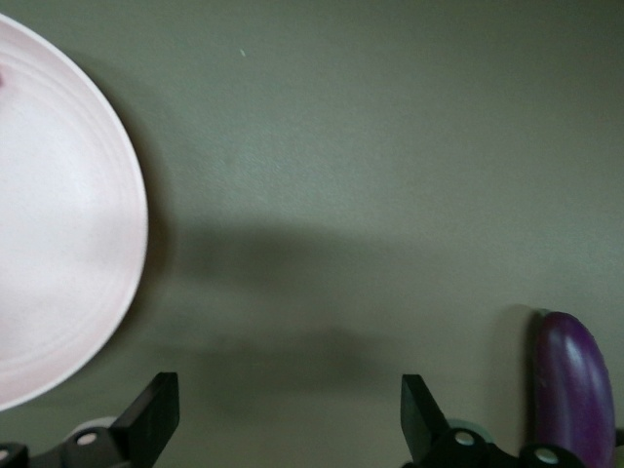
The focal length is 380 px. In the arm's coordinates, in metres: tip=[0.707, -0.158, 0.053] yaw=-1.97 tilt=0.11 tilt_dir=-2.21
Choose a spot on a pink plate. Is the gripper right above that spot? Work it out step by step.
Pink plate: at (72, 190)
Where the gripper would land: (286, 333)
Gap right in the picture ≈ -0.111 m
Gap up in the picture ≈ 0.085 m
Picture right, in the arm's axes = (cos(yaw), sin(yaw)) = (cos(-1.97), sin(-1.97)) = (-0.389, -0.921)
Picture up, in the arm's axes = (-sin(yaw), cos(yaw)) = (0.921, -0.389)
Move = gap right × picture right + gap up × picture up = -0.111 × (-0.389, -0.921) + 0.085 × (0.921, -0.389) = (0.121, 0.069) m
New position = tip + move = (0.707, -0.158) + (0.121, 0.069) = (0.828, -0.089) m
Length of the move = √(0.121² + 0.069²) = 0.139 m
Lined up (within 0.02 m)? 0.139 ≥ 0.02, so no
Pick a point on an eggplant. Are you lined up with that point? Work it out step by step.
Eggplant: at (575, 413)
Where the gripper would land: (286, 333)
Gap right in the picture ≈ 0.163 m
Gap up in the picture ≈ -0.046 m
Picture right, in the arm's axes = (cos(yaw), sin(yaw)) = (cos(-1.97), sin(-1.97)) = (-0.389, -0.921)
Picture up, in the arm's axes = (-sin(yaw), cos(yaw)) = (0.921, -0.389)
Move = gap right × picture right + gap up × picture up = 0.163 × (-0.389, -0.921) + (-0.046) × (0.921, -0.389) = (-0.106, -0.132) m
New position = tip + move = (0.707, -0.158) + (-0.106, -0.132) = (0.601, -0.290) m
Length of the move = √((-0.106)² + (-0.132)²) = 0.169 m
Lined up (within 0.02 m)? 0.169 ≥ 0.02, so no
